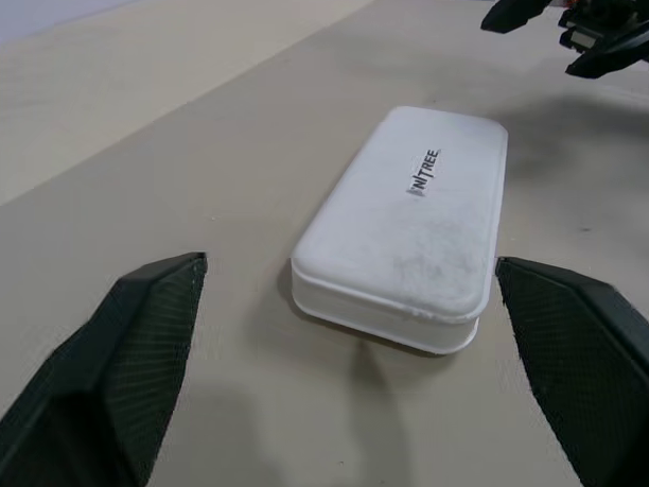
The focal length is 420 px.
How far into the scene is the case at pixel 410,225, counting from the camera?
I'd say 7.6 in.
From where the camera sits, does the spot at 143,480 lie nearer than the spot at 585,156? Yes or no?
yes
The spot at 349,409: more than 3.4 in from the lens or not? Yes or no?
yes
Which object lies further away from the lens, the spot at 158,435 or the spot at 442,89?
I'd go with the spot at 442,89.
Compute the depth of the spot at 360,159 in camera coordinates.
It's 9.7 in away.
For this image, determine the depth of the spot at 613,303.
It's roughly 2.7 in from the lens.
